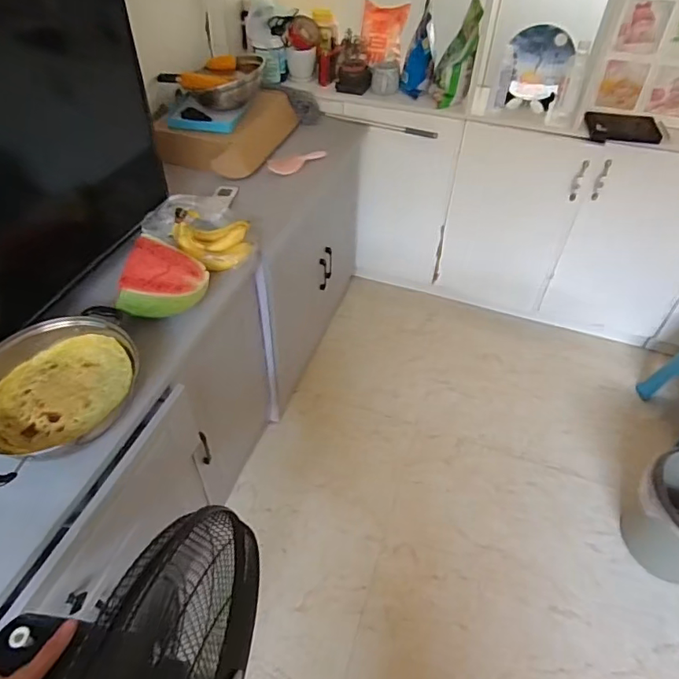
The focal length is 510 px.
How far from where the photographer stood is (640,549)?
1.478 m

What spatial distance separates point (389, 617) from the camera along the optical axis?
1.355 m

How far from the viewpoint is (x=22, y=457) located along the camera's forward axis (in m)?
0.735

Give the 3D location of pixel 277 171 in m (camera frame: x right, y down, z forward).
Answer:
(-0.177, -0.477, 1.395)

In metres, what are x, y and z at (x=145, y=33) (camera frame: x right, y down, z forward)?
(-0.596, -0.943, 1.469)

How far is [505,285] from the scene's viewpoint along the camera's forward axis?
6.538 ft

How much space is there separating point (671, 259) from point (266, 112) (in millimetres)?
1402

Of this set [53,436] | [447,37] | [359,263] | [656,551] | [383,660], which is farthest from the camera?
[359,263]

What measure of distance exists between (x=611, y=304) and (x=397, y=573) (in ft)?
3.954

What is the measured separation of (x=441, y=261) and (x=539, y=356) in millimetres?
505

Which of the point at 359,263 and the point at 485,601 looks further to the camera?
the point at 359,263

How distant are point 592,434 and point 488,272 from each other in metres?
0.674

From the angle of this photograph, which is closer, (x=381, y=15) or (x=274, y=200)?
(x=274, y=200)

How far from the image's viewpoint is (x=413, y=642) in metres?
1.321

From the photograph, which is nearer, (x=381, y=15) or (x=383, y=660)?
(x=383, y=660)

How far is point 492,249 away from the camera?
6.189ft

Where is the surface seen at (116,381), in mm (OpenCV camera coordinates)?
(-381, 69, 860)

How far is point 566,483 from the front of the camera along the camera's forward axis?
5.222 feet

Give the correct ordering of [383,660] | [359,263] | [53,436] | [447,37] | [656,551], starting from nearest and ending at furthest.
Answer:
[53,436] < [383,660] < [656,551] < [447,37] < [359,263]

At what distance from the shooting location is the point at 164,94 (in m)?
1.534

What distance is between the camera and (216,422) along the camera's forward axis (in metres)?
1.264

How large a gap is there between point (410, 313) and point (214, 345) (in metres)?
1.092

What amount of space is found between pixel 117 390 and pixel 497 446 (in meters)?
1.219
